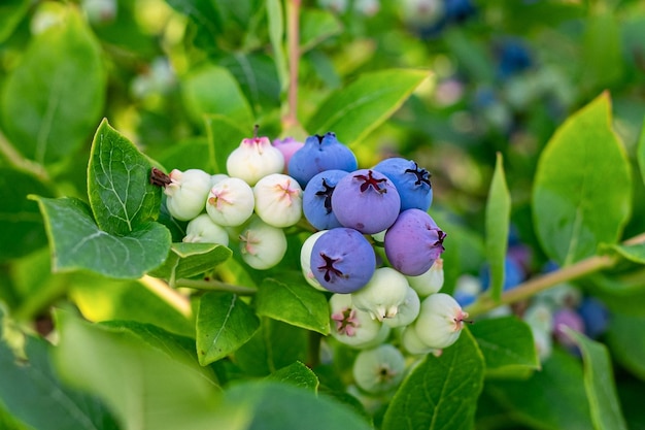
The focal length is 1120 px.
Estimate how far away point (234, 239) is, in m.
0.261
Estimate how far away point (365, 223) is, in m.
0.241
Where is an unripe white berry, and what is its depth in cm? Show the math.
Location: (308, 260)
Opposite edges: (309, 236), (311, 286)
Span in pixels = √((311 − 309)² + (286 − 236)²) = 50 px
Real span ≈ 1.1 cm
Distance from the camera = focal length × real span / span in pixels = 1120 × 1.1 / 50 = 24.6 cm
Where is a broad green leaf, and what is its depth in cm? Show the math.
Location: (582, 186)
Opposite edges: (566, 264), (601, 95)
Span in pixels = √((601 − 566)² + (264 − 95)²) = 173 px
Real span ≈ 5.2 cm
Distance from the camera = focal length × real span / span in pixels = 1120 × 5.2 / 173 = 33.7 cm
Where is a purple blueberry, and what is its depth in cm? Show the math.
Location: (320, 158)
Opposite edges: (287, 168), (350, 150)
Span in pixels = √((350 − 287)² + (168 − 150)²) = 66 px
Real span ≈ 1.5 cm
Distance from the camera = focal length × real span / span in pixels = 1120 × 1.5 / 66 = 25.5 cm
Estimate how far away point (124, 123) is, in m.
0.445
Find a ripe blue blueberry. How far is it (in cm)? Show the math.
Location: (366, 201)
Opposite edges: (334, 192), (398, 210)
Span in pixels = √((398 − 334)² + (210 − 192)²) = 66 px
Real span ≈ 1.4 cm
Distance from the camera = focal length × real span / span in pixels = 1120 × 1.4 / 66 = 23.8 cm
